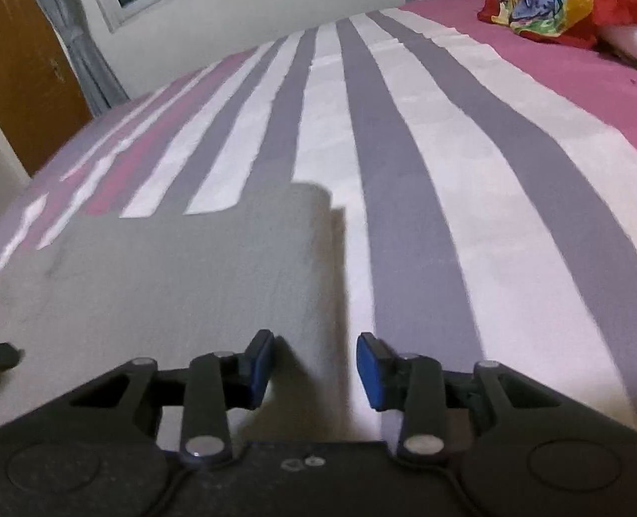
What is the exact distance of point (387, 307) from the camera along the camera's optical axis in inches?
6.68

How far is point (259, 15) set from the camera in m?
1.582

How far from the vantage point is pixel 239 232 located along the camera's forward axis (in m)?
0.215

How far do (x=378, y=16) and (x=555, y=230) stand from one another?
0.989 m

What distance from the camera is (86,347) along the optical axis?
188 millimetres

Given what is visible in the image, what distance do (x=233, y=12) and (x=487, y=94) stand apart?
1.781 m

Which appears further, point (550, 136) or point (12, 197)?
point (12, 197)

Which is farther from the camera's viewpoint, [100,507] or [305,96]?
[305,96]

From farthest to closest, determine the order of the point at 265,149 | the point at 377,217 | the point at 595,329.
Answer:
the point at 265,149
the point at 377,217
the point at 595,329

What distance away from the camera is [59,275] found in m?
0.259

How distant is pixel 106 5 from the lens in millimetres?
1445

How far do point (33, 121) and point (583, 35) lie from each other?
2743mm

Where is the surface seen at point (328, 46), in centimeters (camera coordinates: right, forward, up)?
(2.1, 67.1, 43.7)

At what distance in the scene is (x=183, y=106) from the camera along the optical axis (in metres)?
0.662

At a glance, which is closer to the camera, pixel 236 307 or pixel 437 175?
pixel 236 307

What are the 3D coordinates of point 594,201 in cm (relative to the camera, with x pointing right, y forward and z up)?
(16.2, 17.1, 3.2)

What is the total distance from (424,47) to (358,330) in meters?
0.487

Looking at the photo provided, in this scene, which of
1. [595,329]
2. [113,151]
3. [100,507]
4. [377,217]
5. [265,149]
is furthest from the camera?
[113,151]

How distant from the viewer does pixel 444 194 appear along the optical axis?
0.216 metres

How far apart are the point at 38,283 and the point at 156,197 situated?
0.152 meters

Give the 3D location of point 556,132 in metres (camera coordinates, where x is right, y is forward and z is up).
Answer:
(0.184, 0.229, 0.096)

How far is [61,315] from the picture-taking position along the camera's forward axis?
0.716 feet

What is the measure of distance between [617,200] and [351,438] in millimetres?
198
